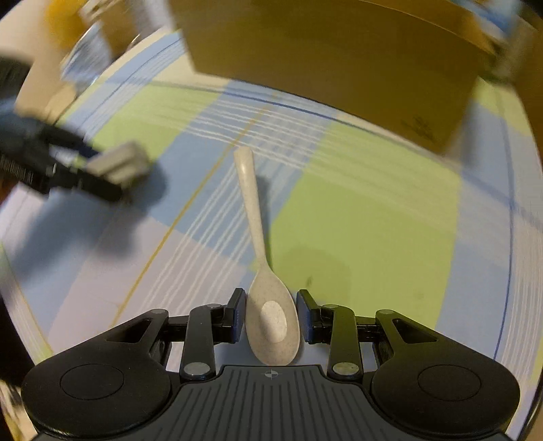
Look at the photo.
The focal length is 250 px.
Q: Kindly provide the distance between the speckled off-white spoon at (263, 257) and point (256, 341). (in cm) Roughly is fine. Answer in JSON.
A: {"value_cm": 6}
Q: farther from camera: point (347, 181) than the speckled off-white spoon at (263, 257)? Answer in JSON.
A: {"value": true}
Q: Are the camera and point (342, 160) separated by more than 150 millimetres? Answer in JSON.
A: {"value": true}
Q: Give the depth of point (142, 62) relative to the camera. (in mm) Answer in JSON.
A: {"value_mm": 336}
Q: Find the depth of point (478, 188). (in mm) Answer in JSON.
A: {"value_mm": 187}
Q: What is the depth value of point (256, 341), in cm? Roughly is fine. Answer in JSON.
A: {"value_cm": 13}
